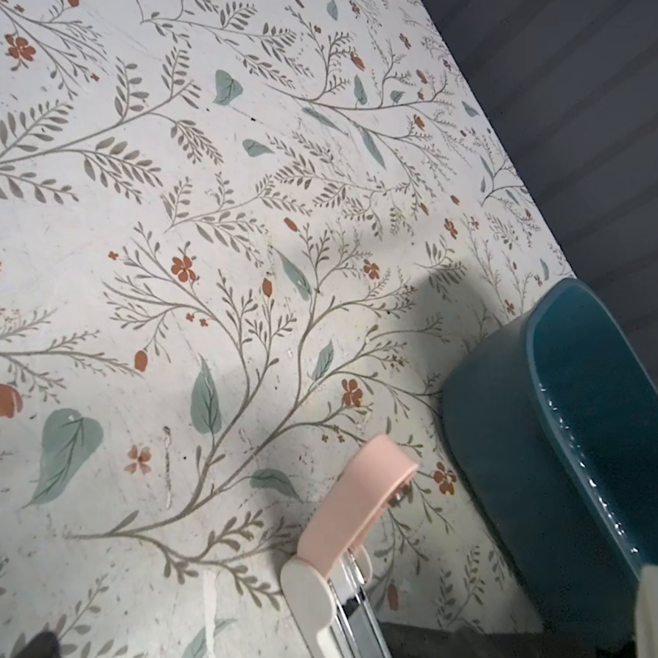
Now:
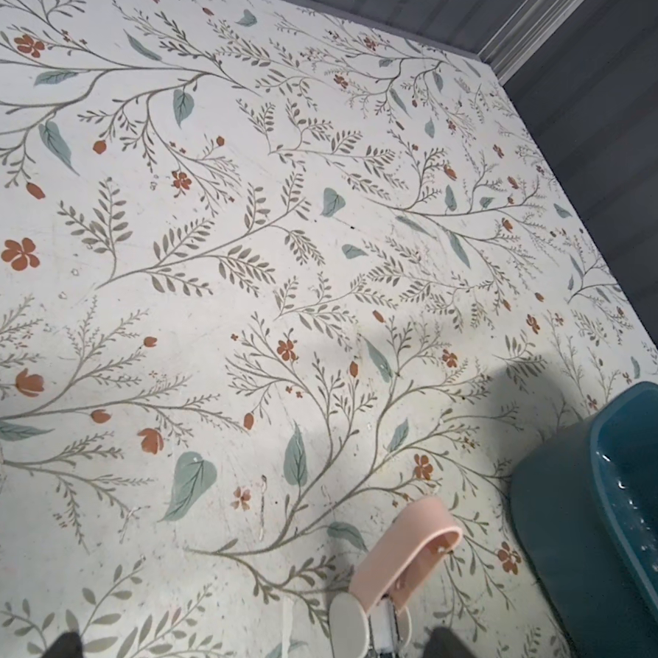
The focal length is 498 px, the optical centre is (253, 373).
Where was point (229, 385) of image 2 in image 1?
[111, 317]
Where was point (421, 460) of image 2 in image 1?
[350, 386]
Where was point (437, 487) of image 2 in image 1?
[368, 413]
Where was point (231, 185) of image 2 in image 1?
[92, 58]
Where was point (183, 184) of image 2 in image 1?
[23, 53]
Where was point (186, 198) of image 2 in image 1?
[30, 72]
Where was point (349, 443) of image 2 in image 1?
[268, 375]
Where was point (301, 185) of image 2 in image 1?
[187, 64]
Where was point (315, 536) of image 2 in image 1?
[235, 490]
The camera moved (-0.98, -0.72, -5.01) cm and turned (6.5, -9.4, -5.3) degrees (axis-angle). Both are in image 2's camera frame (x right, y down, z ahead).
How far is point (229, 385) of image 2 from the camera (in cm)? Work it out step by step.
Same point in image 1: (111, 317)
Lens distortion: small
Corrected for the turn = (111, 317) rotated by (-6.5, 9.4, 5.3) degrees = (200, 366)
Disparity in x = 200 − 229 = -29 px
Pixels from centre = 200 − 253 = -53 px
Depth = (focal length × move right − pixels from centre × move ahead) / disparity = (498 × (-0.98) − (-53) × (-5.01)) / (-29) = (-488.04 − 265.53) / (-29) = -753.57 / (-29) = 26.0 cm
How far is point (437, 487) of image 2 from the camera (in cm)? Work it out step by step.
Same point in image 1: (368, 413)
Lens distortion: small, but non-square pixels can throw off triangulation
Estimated depth ≈ 29.7 cm
